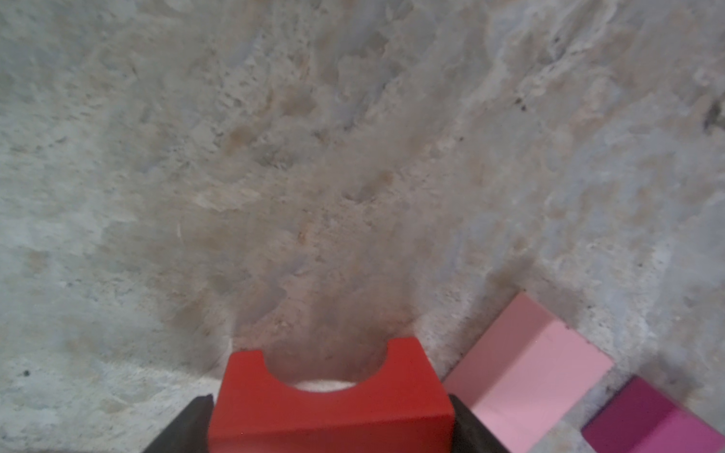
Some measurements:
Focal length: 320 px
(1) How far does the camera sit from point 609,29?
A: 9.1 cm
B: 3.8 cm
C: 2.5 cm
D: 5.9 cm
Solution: A
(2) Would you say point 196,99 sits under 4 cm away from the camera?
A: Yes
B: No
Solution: B
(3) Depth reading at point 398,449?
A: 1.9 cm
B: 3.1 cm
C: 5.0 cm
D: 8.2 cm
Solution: D
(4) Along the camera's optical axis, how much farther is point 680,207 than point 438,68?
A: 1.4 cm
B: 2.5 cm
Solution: B
